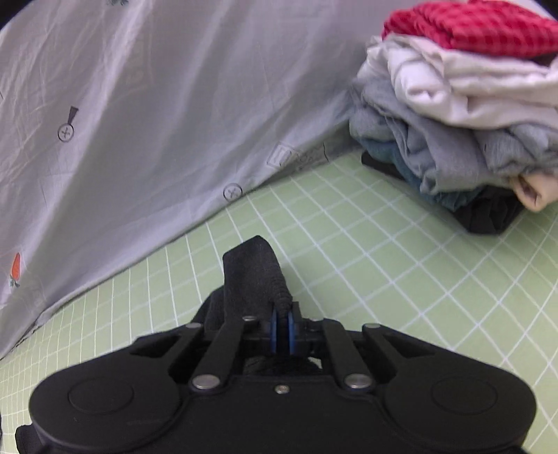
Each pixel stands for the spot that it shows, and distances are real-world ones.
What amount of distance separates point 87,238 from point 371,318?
1.456 feet

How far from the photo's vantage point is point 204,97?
31.1cm

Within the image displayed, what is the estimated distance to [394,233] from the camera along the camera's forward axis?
29.2 centimetres

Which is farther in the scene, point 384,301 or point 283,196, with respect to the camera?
point 283,196

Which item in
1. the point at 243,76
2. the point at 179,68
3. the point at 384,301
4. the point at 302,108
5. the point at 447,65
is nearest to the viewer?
the point at 447,65

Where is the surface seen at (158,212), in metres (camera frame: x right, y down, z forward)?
(-0.207, -0.051, 0.389)

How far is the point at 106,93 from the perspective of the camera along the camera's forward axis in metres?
0.244

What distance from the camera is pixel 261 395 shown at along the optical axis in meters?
0.052

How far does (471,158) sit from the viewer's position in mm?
174

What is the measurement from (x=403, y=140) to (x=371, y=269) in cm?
14.4

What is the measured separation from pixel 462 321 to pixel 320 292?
15.1cm

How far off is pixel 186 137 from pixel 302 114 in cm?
17.9

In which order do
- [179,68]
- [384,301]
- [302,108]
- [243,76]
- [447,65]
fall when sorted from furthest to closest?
[302,108] → [243,76] → [179,68] → [384,301] → [447,65]

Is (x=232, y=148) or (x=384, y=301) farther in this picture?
(x=232, y=148)

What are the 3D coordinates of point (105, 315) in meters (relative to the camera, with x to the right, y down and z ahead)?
(-0.279, 0.112, 0.323)

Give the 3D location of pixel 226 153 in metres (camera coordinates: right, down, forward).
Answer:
(-0.089, -0.137, 0.373)

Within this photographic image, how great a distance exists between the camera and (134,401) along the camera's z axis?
43 millimetres

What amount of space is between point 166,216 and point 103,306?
0.608 ft

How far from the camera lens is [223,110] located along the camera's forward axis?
33.2cm

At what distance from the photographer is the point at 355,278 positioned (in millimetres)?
266

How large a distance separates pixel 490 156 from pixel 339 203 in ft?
0.707

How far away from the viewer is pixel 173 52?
253 millimetres

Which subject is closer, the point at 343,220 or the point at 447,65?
the point at 447,65
